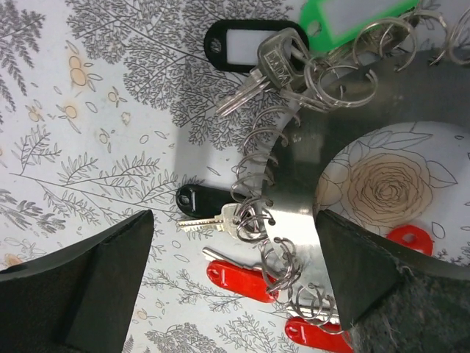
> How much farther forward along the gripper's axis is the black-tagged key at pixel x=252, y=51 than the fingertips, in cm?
4.8 cm.
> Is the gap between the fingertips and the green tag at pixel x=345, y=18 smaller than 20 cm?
Yes.
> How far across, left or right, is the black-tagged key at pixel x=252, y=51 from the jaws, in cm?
Right by 0.8 cm.
